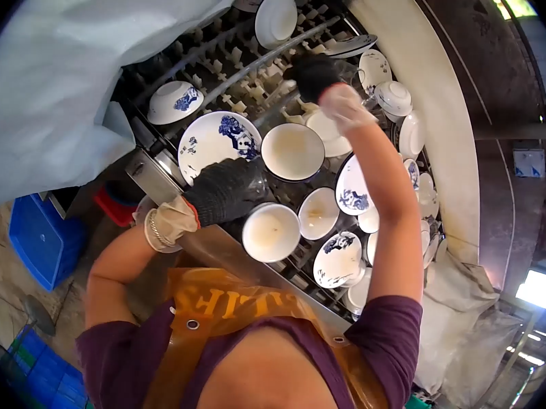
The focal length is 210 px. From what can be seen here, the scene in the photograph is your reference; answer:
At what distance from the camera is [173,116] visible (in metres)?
0.299

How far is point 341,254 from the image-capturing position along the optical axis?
20.36 inches

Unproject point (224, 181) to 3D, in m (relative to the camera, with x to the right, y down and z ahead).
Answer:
(-0.068, -0.033, 0.293)

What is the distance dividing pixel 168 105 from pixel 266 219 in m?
0.282

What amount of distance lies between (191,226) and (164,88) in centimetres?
24.9

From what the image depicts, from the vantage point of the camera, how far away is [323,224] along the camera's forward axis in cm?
47.7

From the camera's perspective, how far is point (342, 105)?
275mm

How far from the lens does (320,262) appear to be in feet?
1.622

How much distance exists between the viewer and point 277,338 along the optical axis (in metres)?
0.186

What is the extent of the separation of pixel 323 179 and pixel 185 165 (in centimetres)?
28.6

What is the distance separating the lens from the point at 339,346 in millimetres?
191

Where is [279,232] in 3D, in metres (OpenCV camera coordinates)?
(0.013, 0.055, 0.414)

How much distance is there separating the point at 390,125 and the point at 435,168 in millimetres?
290

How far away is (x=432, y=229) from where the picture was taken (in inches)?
29.63

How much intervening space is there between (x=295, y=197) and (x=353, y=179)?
0.135 metres

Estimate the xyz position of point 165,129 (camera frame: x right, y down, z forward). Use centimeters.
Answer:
(-20.7, -14.5, 35.0)

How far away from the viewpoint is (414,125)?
0.455m
